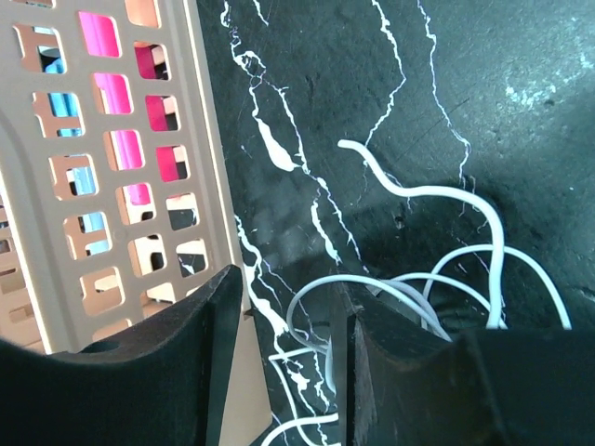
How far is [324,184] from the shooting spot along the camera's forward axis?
0.159m

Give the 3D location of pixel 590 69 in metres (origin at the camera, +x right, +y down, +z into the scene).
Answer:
(0.076, -0.040, 0.103)

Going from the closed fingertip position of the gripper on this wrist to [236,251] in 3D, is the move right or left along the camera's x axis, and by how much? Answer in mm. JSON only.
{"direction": "left", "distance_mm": 24}

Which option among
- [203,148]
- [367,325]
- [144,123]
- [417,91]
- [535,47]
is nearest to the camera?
[367,325]

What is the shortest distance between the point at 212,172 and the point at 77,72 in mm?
65

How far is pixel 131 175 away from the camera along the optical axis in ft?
0.504

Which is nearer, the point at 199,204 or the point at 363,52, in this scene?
the point at 363,52

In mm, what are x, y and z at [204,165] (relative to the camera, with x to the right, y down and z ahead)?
(-41, -25, 181)

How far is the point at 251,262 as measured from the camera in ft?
0.633

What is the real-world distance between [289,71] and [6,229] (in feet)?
0.492

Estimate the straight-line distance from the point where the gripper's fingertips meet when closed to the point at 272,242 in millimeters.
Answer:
35

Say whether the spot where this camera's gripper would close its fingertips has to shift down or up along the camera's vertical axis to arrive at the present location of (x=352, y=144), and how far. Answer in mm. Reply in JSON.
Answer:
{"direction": "up", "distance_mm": 48}

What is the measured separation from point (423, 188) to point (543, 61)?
4.9 centimetres

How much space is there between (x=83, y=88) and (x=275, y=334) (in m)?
0.131

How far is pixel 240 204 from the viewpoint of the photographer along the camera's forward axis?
189mm

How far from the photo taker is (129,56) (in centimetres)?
15.4

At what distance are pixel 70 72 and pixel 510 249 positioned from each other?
0.155 metres

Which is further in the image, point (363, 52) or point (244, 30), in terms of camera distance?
point (244, 30)

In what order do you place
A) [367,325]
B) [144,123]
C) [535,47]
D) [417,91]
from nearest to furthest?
[367,325] → [535,47] → [417,91] → [144,123]

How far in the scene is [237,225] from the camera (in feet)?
0.633

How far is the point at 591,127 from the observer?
0.105 m

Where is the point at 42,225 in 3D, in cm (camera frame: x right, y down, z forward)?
(-8.1, 0.1, 12.8)

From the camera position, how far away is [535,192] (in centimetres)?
11.6

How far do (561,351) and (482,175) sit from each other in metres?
0.101

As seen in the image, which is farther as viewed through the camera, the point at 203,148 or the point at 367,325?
the point at 203,148

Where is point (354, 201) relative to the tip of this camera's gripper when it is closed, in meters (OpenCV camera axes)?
(0.027, -0.027, 0.003)

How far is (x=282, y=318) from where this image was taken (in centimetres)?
18.9
